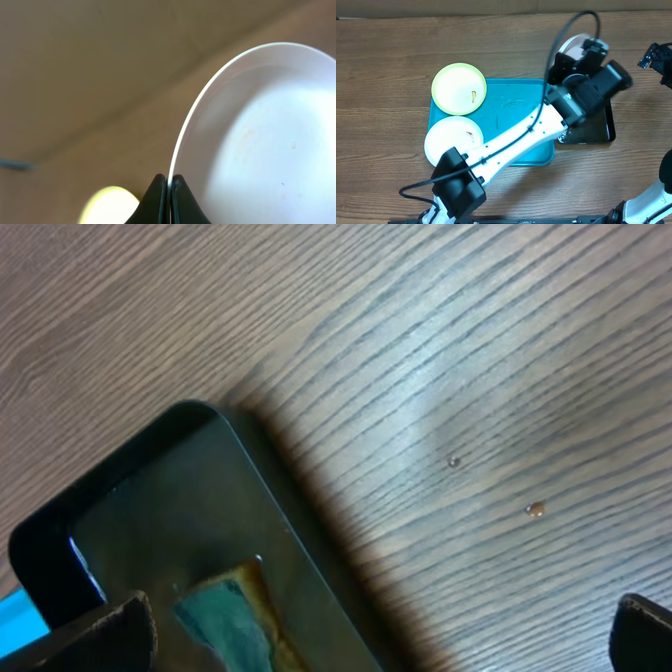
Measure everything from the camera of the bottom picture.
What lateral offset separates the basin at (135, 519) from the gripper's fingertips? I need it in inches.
left by 6.4 inches
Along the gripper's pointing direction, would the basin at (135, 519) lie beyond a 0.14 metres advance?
yes
